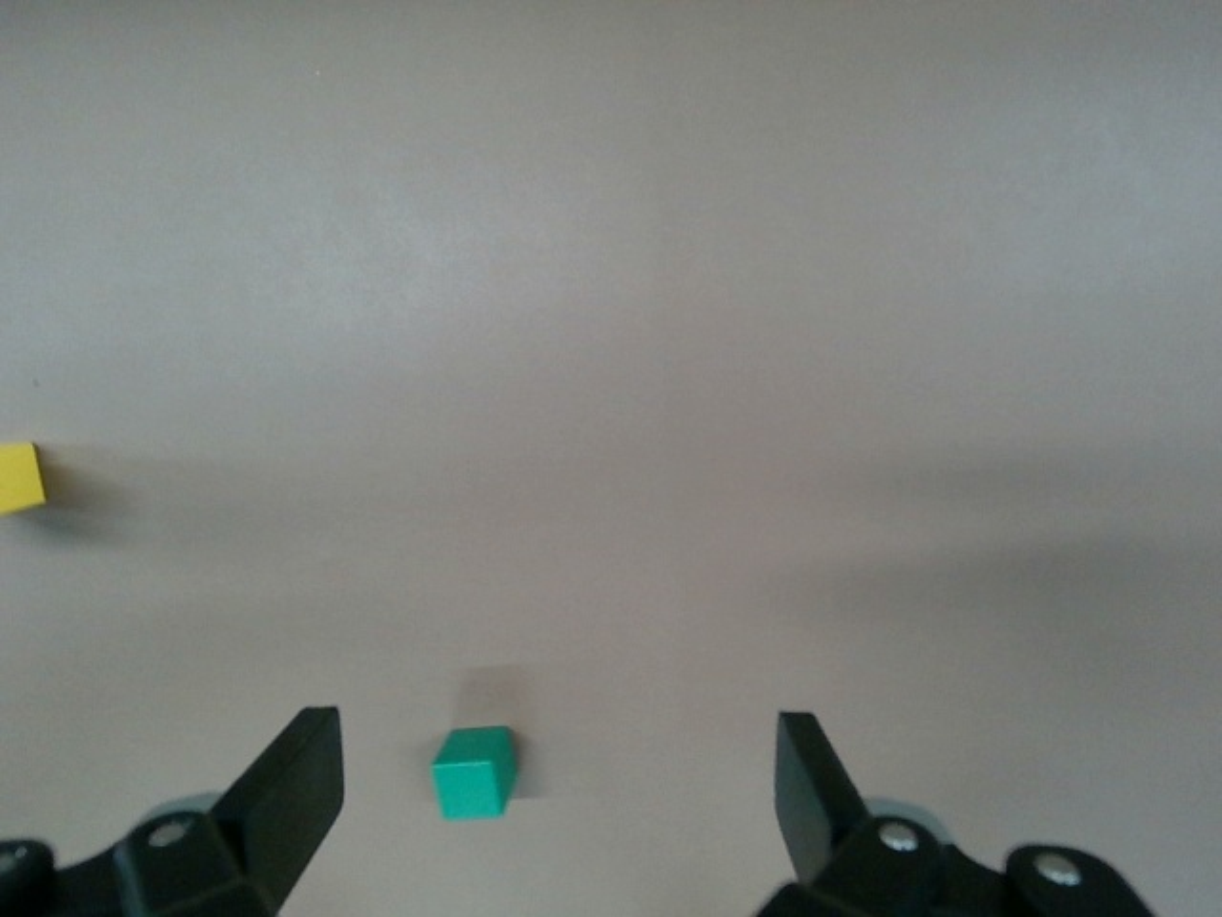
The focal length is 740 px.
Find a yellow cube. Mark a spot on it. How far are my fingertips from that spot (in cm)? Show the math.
Where the fingertips would meet: pixel (567, 730), depth ≈ 16.4 cm
Yellow cube: pixel (20, 457), depth ≈ 58.0 cm
Forward = object depth - fingertip depth = 58.0 - 16.4 = 41.6 cm
Right of the fingertips ≈ -46.1 cm
Down from the fingertips ≈ -6.3 cm
Total distance = √(forward² + right² + down²) = √(41.6² + (-46.1)² + (-6.3)²) = 62.4 cm
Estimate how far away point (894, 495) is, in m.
0.53
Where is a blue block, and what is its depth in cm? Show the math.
Location: (472, 765)
Edge pixels: (471, 728), (478, 817)
Size in pixels = √((478 - 471)² + (817 - 728)²) = 89 px
Actual size ≈ 6.7 cm
Distance from the camera = focal length × actual size / size in pixels = 740 × 6.7 / 89 = 55.7 cm
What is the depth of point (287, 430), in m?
0.57
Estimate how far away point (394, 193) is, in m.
0.52
